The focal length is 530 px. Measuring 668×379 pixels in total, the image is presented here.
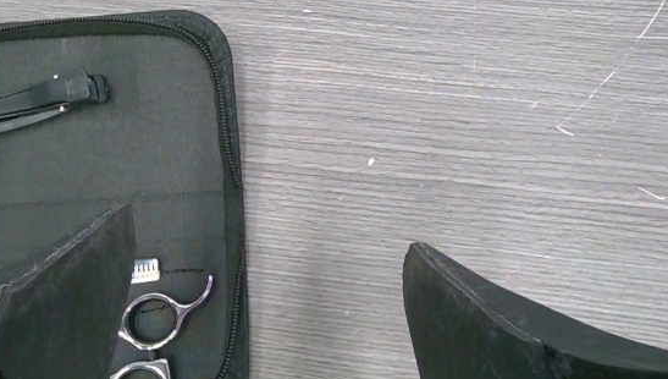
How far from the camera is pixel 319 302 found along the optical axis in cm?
24.1

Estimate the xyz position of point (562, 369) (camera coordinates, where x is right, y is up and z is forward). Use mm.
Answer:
(29, -23, 71)

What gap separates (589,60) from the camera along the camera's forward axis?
0.285 metres

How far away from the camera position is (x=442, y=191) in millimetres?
261

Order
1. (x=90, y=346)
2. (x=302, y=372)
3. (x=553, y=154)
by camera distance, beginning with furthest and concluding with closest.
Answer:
(x=553, y=154), (x=302, y=372), (x=90, y=346)

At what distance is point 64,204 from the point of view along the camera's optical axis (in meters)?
0.242

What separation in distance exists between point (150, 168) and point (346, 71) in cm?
11.1

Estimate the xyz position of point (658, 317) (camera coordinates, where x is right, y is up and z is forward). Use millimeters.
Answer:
(142, -56, 249)

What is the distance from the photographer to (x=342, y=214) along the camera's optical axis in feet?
0.834

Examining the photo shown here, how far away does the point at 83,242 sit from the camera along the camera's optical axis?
11.9 centimetres

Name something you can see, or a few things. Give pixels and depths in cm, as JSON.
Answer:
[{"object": "case", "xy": [32, 159], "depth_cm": 23.9}]

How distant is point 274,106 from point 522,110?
0.406 feet

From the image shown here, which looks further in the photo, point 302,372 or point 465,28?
point 465,28

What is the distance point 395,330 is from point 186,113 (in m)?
0.140

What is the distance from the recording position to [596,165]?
0.881 feet

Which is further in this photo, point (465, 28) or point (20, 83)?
point (465, 28)

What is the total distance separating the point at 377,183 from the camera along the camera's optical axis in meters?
0.260

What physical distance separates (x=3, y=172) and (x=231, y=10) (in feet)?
0.474
